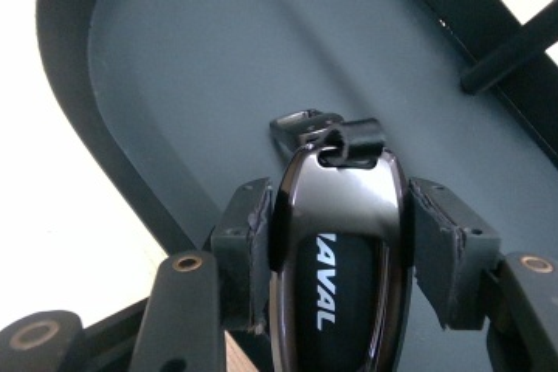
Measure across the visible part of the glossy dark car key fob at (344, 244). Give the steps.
Physical size ≈ 3.5 cm
Edges: (272, 244), (409, 244)
Size in pixels = 409 − 272 = 137 px
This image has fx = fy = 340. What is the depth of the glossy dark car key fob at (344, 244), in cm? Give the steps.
Depth = focal length × physical size / size in pixels = 340 × 3.5 / 137 = 8.7 cm
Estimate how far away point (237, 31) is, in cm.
15.2
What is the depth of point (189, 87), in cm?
14.8
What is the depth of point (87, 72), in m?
0.15
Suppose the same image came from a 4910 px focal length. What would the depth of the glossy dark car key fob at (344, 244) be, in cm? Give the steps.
Depth = focal length × physical size / size in pixels = 4910 × 3.5 / 137 = 125.4 cm
